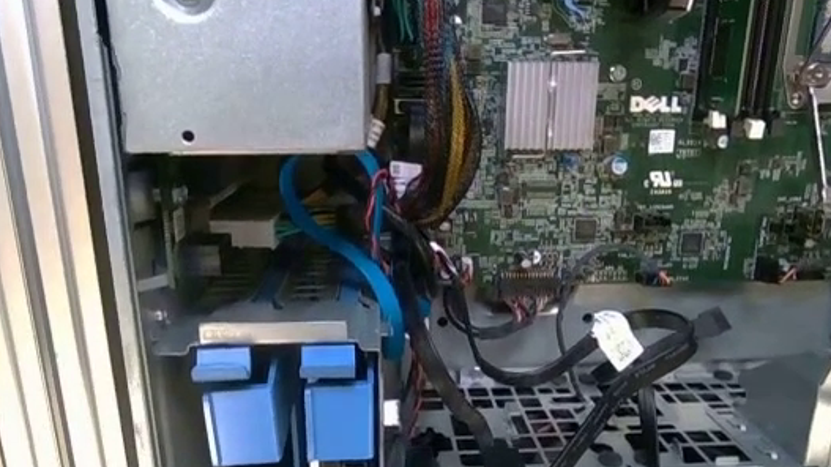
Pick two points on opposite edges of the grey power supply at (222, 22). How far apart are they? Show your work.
True size ≈ 6.2 cm
Edge pixels: (108, 22), (365, 22)
Size in the image = 365 - 108 = 257 px
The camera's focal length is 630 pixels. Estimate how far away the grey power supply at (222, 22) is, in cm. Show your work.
Depth = focal length · true size / size in the image = 630 · 6.2 / 257 = 15.2 cm
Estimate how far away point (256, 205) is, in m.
0.240
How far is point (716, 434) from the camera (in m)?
0.301
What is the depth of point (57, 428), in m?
0.364
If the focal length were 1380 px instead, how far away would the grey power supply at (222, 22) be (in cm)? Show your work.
Depth = focal length · true size / size in the image = 1380 · 6.2 / 257 = 33.3 cm
